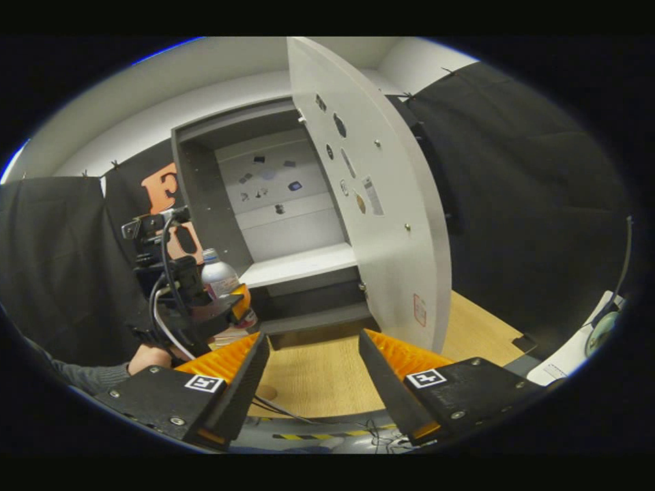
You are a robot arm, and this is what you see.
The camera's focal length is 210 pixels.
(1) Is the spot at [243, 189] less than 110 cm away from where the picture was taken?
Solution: yes
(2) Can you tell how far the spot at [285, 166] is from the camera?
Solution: That's 78.6 cm.
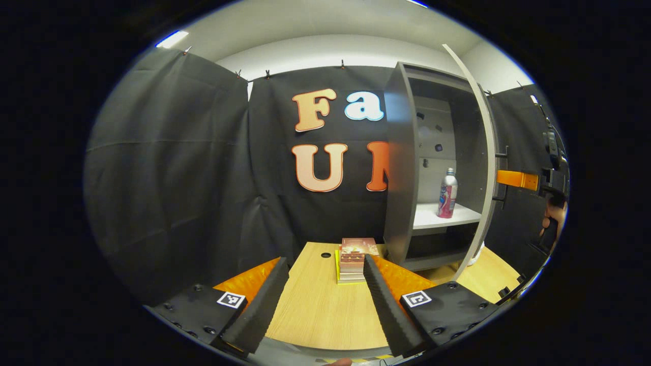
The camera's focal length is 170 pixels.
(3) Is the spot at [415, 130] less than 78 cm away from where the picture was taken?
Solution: yes
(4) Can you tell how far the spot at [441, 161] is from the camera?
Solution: That's 65.7 cm.
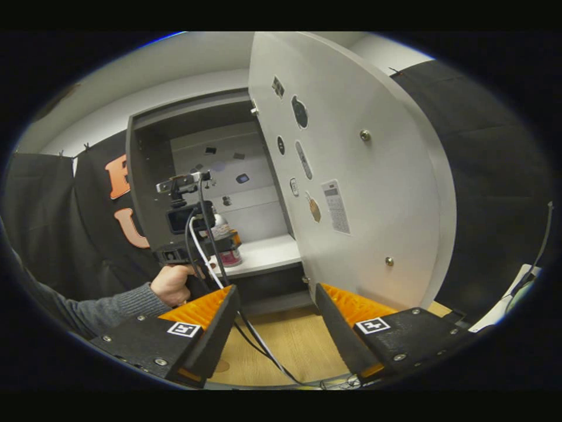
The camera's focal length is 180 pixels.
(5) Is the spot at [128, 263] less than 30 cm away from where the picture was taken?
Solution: no
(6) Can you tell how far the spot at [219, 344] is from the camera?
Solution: That's 7.0 cm.
